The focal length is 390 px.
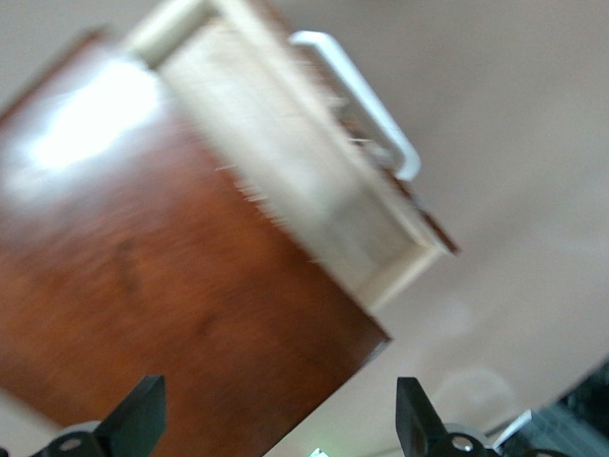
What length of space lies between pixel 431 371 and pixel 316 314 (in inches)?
15.54

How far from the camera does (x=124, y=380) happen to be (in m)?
0.325

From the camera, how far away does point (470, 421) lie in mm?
688

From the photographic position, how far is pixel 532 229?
617 millimetres

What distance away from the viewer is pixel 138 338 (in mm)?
319

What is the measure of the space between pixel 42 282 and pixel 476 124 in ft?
1.795

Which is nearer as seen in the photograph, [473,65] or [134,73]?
[134,73]

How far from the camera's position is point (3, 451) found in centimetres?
10.0

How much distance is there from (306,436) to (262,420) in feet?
1.012

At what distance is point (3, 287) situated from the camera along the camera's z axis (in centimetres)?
29.0

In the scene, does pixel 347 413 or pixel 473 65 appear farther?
pixel 347 413

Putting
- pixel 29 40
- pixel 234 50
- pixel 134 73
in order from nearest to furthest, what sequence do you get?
pixel 134 73, pixel 234 50, pixel 29 40

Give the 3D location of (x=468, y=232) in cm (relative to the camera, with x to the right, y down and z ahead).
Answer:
(24.9, 0.6, 59.5)

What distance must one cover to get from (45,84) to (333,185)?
256 millimetres

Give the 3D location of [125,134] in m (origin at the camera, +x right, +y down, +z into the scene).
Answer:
(-0.128, -0.067, 0.282)

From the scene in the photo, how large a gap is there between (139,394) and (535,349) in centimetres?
73.3

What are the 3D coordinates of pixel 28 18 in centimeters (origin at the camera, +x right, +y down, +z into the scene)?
(-29.8, -22.7, 42.9)

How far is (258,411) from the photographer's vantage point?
0.357 meters

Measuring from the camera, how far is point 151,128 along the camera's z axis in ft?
0.933

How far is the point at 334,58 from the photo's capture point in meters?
0.359

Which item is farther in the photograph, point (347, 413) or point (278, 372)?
point (347, 413)

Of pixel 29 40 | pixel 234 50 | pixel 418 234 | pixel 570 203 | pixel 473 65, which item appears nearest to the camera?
pixel 234 50

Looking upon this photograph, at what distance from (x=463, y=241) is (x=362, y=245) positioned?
0.798 ft
